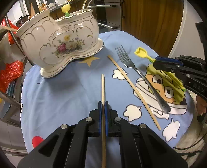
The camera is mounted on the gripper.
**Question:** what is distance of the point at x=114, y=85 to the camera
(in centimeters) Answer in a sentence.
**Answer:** Seen from the camera, the point at x=114, y=85 lies at a depth of 14.4 centimeters.

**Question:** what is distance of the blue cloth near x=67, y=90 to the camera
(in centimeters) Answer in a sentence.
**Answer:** Seen from the camera, the blue cloth near x=67, y=90 lies at a depth of 14.8 centimeters.

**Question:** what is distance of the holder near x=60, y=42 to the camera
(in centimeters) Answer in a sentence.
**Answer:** Seen from the camera, the holder near x=60, y=42 lies at a depth of 11.8 centimeters.

